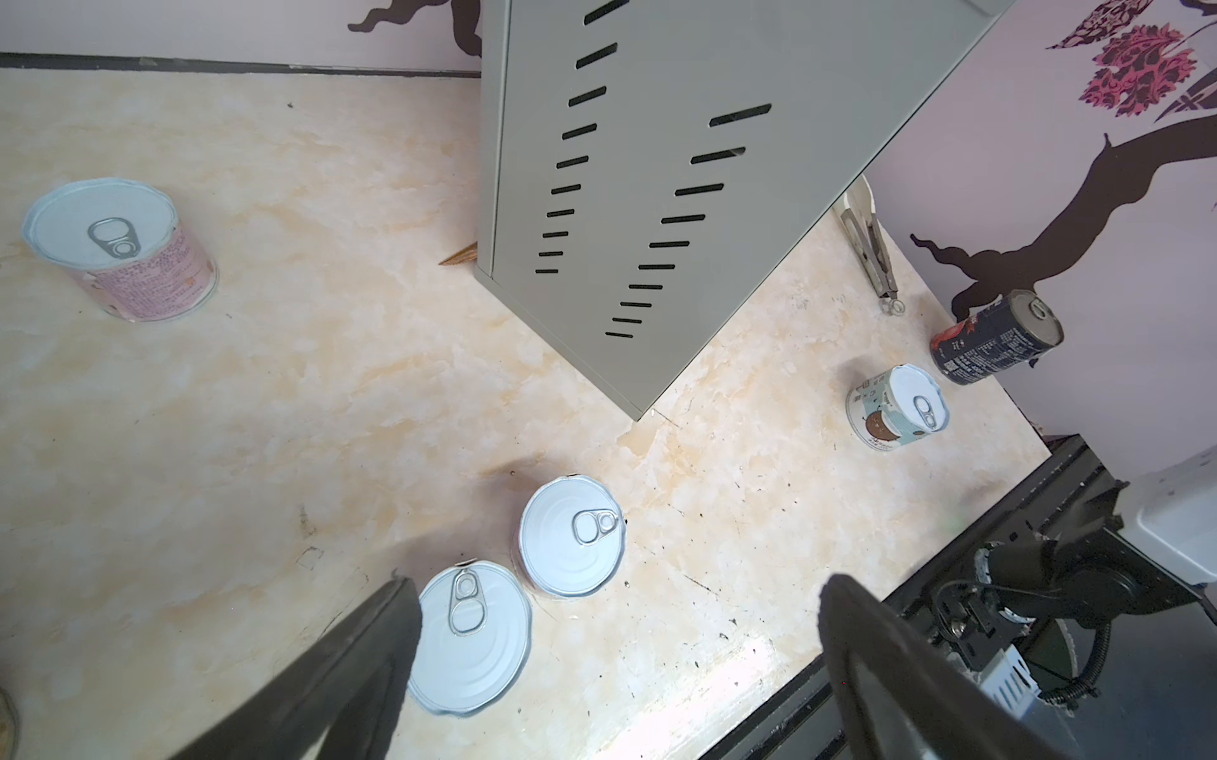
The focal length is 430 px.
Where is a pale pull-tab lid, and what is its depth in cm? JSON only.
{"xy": [593, 524], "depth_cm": 29.6}
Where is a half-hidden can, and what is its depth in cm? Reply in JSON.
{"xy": [1011, 330], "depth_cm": 49.6}
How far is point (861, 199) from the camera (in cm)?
67.4
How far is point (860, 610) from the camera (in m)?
0.078
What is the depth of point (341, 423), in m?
0.331
